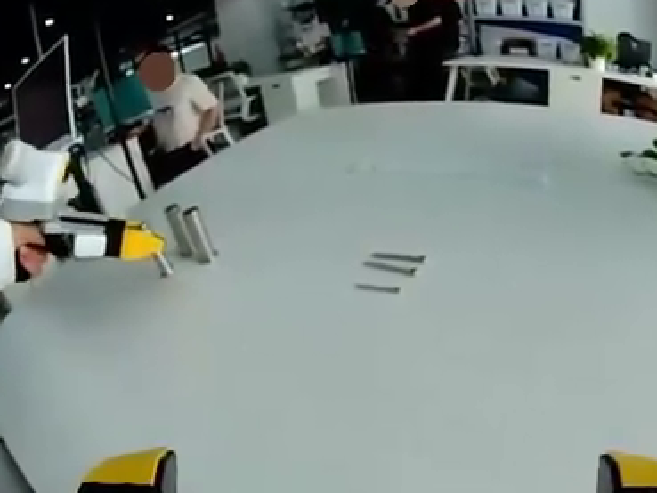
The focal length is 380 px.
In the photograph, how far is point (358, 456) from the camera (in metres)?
0.191

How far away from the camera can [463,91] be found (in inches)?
136.43

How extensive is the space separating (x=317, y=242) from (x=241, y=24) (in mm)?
5868

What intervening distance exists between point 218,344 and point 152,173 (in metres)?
2.399

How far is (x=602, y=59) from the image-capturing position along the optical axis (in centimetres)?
219.5

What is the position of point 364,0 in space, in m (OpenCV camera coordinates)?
(0.314, -2.745, 3.562)

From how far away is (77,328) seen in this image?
369mm

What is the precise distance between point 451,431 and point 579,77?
9.375 feet

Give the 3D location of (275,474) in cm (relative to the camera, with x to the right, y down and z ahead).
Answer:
(-3.4, 13.0, 19.0)

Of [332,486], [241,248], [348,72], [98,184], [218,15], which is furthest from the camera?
[218,15]

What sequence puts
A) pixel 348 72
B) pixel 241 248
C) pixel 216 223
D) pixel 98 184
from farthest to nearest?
pixel 348 72 → pixel 98 184 → pixel 216 223 → pixel 241 248

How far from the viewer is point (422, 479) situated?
0.555 feet

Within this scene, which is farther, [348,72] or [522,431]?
[348,72]

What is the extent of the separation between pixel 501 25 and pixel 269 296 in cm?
522.4

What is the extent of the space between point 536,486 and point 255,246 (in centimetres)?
36.9

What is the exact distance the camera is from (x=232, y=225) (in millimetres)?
502

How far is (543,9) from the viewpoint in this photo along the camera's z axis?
3591 millimetres

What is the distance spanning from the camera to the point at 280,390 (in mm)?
246

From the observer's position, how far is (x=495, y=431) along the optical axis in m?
0.183

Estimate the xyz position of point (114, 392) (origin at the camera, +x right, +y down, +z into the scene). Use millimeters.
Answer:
(-186, 117, 270)

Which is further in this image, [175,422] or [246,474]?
[175,422]

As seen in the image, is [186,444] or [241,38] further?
[241,38]

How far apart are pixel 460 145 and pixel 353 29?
149.83 inches
